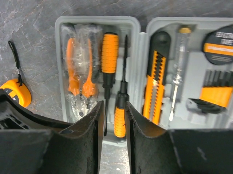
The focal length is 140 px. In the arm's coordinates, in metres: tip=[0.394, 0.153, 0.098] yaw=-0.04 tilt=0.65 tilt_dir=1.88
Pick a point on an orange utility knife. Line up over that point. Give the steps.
Orange utility knife: pixel (156, 83)
Where the gripper would land: (125, 87)
Error right in the picture ≈ 0.044 m
Error up in the picture ≈ 0.009 m
Picture right, in the arm's axes = (cos(yaw), sin(yaw)) = (cos(-0.04), sin(-0.04)) = (0.999, -0.040)
Picture up, in the arm's axes = (-sin(yaw), cos(yaw)) = (0.040, 0.999)
Move = error right * picture right + error up * picture up = 0.044 * (0.999, -0.040) + 0.009 * (0.040, 0.999) = (0.044, 0.007) m
Target = tip + move = (0.394, 0.153) + (0.044, 0.007) = (0.438, 0.160) m
Length of the move = sqrt(0.044^2 + 0.007^2) = 0.045 m
Lined up before moving (within 0.02 m)? 0.045 >= 0.02, so no
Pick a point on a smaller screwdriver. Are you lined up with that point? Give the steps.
Smaller screwdriver: pixel (119, 121)
Where the gripper would land: (125, 87)
Error right in the picture ≈ -0.009 m
Error up in the picture ≈ -0.056 m
Picture right, in the arm's axes = (cos(yaw), sin(yaw)) = (cos(-0.04), sin(-0.04)) = (0.999, -0.040)
Picture up, in the arm's axes = (-sin(yaw), cos(yaw)) = (0.040, 0.999)
Move = error right * picture right + error up * picture up = -0.009 * (0.999, -0.040) + (-0.056) * (0.040, 0.999) = (-0.011, -0.056) m
Target = tip + move = (0.394, 0.153) + (-0.011, -0.056) = (0.383, 0.097) m
Length of the move = sqrt((-0.011)^2 + (-0.056)^2) = 0.057 m
Lined up (within 0.02 m)? 0.057 >= 0.02, so no
